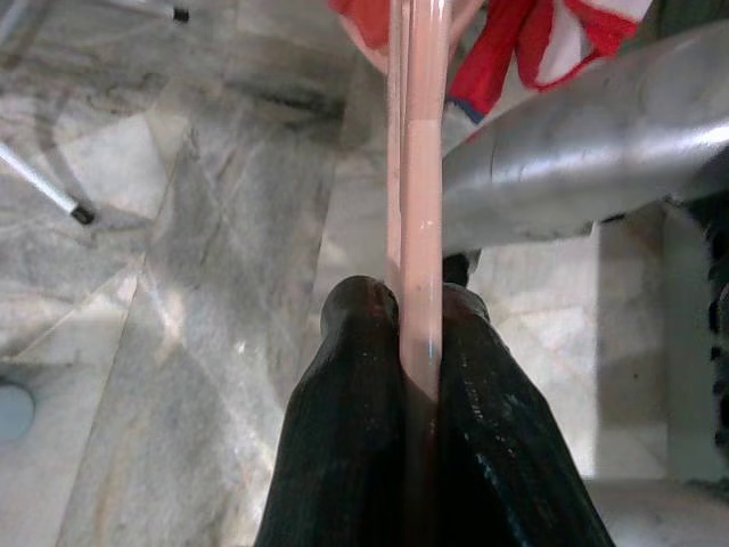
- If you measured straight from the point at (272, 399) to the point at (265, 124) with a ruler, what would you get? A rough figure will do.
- 53 cm.
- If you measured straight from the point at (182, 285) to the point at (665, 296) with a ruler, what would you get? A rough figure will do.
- 87 cm.
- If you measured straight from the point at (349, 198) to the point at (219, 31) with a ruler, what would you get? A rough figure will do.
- 47 cm.
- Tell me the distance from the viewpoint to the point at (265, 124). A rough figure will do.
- 91 cm.
